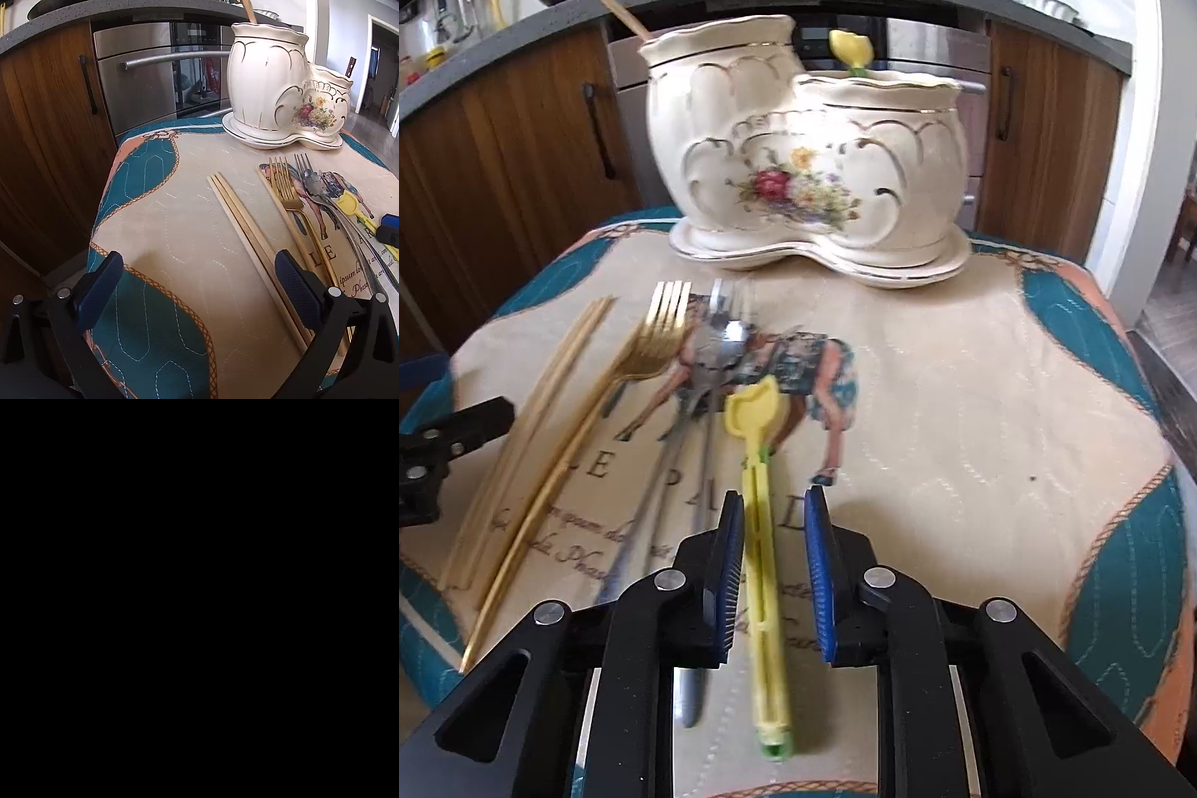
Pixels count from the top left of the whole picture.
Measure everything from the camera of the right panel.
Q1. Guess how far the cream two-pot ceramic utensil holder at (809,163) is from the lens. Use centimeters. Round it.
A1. I'd say 17 cm.

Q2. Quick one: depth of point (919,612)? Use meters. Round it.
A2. Somewhere near 0.07 m.

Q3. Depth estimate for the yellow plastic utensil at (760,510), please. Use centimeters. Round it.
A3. Somewhere near 13 cm.

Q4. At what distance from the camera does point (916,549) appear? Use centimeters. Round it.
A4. The depth is 12 cm.

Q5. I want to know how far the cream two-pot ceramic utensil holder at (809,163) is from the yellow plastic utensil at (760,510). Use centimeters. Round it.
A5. I get 15 cm.

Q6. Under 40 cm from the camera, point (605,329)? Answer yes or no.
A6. yes

